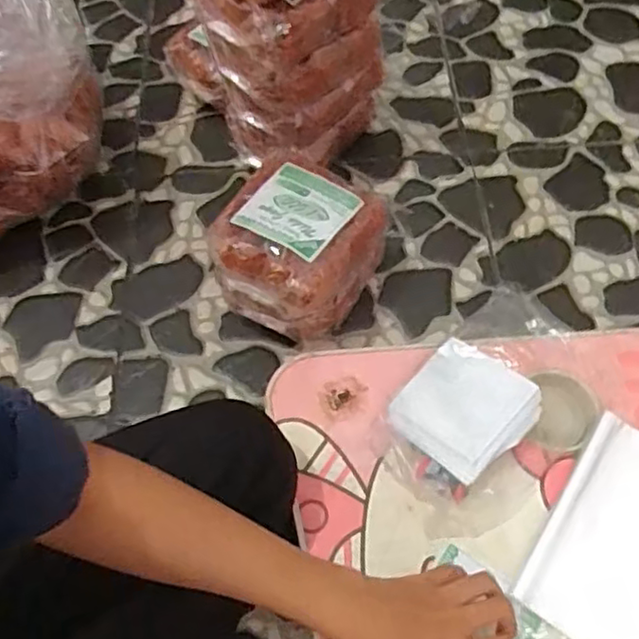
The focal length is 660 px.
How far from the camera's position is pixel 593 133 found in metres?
0.776

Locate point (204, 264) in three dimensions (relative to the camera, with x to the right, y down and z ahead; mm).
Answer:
(-126, -61, 724)

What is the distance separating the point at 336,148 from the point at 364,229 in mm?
186

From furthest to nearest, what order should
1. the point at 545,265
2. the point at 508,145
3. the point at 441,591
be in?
1. the point at 508,145
2. the point at 545,265
3. the point at 441,591

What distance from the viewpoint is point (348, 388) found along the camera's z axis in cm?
59.7

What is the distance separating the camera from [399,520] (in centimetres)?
54.2

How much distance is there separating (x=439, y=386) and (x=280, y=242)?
0.617ft

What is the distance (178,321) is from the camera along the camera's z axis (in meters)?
0.686

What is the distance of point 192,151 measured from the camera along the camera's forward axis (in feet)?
2.574

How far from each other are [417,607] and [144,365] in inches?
14.15

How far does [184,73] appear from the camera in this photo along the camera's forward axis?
31.51 inches

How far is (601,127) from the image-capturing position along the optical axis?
2.559 ft

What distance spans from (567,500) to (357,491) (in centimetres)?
17.2

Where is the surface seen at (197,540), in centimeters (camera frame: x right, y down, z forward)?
(-7.1, 12.9, 38.5)

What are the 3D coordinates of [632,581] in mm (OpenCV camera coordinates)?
(240, 201, 506)

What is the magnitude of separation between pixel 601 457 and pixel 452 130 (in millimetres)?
423

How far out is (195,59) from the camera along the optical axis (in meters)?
0.774

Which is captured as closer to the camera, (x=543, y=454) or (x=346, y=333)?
(x=543, y=454)

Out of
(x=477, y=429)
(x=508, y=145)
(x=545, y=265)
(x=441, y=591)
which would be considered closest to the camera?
(x=441, y=591)

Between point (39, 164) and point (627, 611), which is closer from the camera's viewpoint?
point (627, 611)

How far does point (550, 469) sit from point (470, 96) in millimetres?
479

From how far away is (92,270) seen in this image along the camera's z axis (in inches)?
27.93

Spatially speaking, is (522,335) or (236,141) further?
(236,141)
